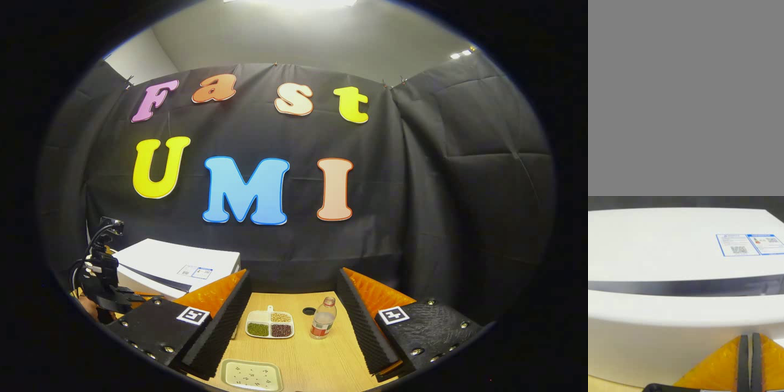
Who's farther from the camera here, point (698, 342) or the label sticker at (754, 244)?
The label sticker at (754, 244), I'd say.
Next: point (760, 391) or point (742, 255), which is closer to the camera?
Point (760, 391) is nearer the lens.
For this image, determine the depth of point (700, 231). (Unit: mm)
Its depth is about 264 mm.
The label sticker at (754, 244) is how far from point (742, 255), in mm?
Just about 36 mm.
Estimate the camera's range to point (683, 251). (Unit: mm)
219 mm from the camera.
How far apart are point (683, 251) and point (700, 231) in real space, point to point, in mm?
It's about 68 mm.
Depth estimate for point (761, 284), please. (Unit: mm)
Point (761, 284) sits about 186 mm away.
